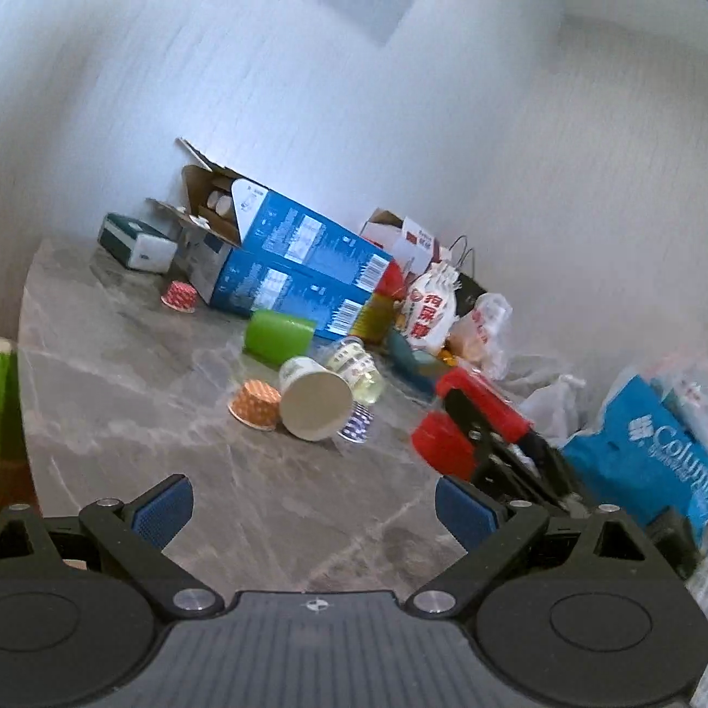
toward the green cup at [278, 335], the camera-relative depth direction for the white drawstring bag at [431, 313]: closer
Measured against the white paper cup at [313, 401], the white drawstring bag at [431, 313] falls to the right in the image.
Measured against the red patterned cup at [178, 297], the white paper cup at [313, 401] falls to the right in the image.
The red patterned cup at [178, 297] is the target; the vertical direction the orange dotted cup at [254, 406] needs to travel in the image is up.
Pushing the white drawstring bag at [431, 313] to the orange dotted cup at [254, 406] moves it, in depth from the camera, closer
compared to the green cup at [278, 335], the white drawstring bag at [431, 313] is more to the right in this shot.
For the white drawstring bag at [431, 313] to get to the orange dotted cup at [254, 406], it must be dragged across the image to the left.
